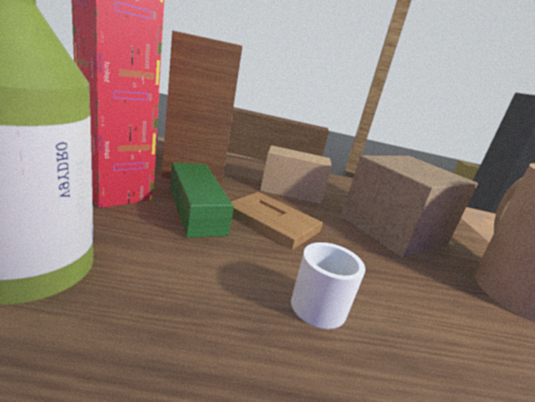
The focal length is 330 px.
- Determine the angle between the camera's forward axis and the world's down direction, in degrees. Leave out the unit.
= 66
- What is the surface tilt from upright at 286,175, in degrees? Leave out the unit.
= 0
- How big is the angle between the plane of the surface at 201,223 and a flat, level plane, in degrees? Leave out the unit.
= 90
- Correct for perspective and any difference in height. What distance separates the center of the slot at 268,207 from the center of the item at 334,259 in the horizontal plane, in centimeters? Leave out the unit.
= 11
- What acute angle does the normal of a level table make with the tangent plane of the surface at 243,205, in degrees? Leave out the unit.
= 90
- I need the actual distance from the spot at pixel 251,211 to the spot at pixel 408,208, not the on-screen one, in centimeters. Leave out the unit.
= 13
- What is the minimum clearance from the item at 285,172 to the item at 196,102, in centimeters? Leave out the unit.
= 4
